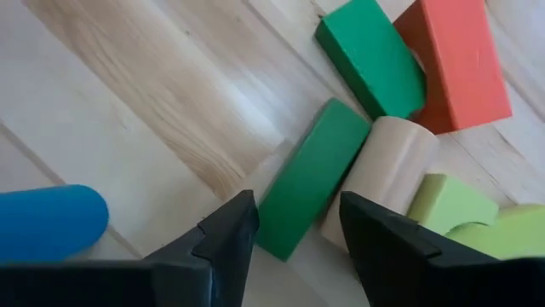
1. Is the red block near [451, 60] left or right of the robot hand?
From what I can see, right.
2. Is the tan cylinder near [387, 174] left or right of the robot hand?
From what I can see, right.
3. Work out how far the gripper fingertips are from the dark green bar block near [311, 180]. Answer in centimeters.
About 1.4 centimeters from the dark green bar block near [311, 180].
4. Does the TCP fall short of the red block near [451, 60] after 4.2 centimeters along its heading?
no
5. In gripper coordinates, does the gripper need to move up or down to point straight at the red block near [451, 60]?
In the gripper's frame, pointing straight at the red block near [451, 60] requires the gripper to move up.
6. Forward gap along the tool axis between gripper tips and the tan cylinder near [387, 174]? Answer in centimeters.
Roughly 0.6 centimeters.
